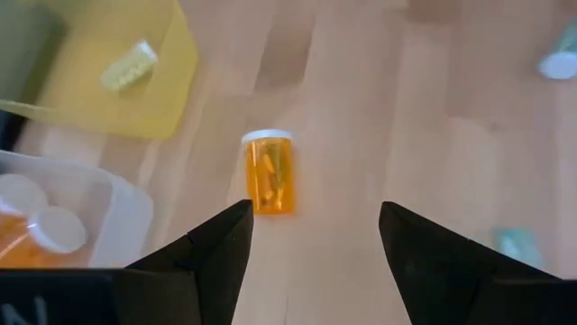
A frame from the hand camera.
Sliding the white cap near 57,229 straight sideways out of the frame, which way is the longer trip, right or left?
right
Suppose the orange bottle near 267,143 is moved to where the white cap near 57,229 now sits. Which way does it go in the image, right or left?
left
